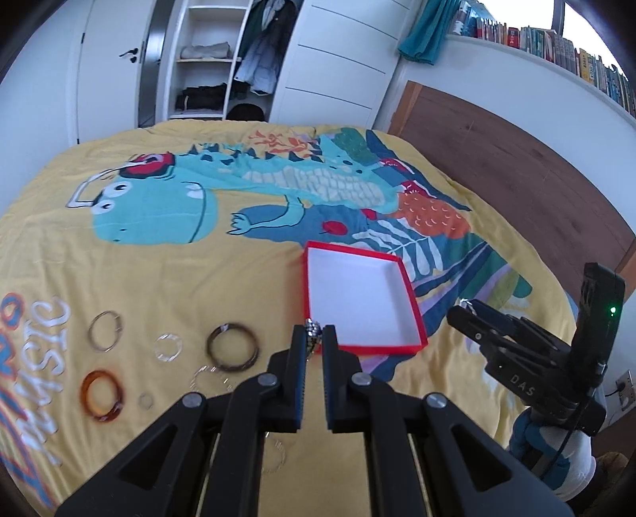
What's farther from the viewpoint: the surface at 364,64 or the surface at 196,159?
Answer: The surface at 364,64.
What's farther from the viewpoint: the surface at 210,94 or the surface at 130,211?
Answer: The surface at 210,94.
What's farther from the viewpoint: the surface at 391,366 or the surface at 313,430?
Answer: The surface at 391,366.
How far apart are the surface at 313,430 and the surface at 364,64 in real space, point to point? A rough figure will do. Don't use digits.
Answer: One hundred seventy-nine centimetres.
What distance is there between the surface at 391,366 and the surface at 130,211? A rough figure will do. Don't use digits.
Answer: Sixty-two centimetres.
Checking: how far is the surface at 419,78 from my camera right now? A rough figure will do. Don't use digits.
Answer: One hundred eight centimetres.
